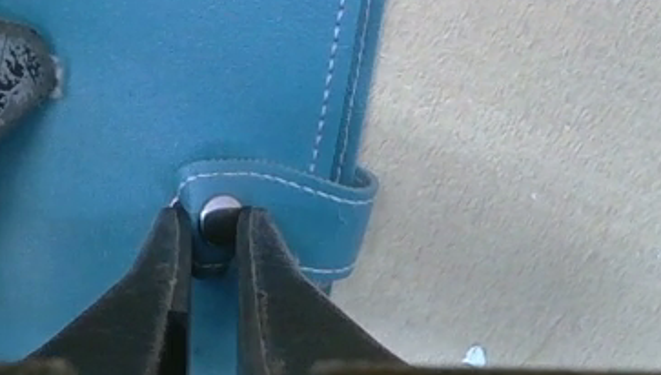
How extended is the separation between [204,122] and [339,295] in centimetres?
5.5

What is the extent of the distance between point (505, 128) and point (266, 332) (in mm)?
96

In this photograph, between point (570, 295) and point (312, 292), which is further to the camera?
point (570, 295)

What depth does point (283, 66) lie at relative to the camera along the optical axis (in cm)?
14.8

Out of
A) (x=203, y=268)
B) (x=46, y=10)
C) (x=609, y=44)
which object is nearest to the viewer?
(x=203, y=268)

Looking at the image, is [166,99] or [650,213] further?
[650,213]

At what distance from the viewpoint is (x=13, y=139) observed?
14.8 centimetres

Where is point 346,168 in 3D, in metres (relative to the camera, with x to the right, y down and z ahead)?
(0.003, -0.004, 0.163)

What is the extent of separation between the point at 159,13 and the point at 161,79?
0.012 meters

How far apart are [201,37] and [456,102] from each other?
2.17 inches

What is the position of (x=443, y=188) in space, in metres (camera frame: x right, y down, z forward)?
(0.023, 0.000, 0.173)

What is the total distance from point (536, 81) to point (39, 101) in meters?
0.099

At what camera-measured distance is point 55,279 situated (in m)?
0.157

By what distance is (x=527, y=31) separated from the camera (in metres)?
0.163

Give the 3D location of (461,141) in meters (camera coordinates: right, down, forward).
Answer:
(0.027, -0.010, 0.170)

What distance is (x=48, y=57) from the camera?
0.141 metres

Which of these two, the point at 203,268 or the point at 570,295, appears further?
the point at 570,295

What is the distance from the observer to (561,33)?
0.539 ft

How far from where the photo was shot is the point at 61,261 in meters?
0.155

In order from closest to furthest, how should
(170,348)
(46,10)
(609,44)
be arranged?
(170,348) < (46,10) < (609,44)

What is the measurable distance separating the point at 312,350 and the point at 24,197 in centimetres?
9.1

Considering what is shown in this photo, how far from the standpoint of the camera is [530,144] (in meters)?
0.171

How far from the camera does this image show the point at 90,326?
3.45 inches
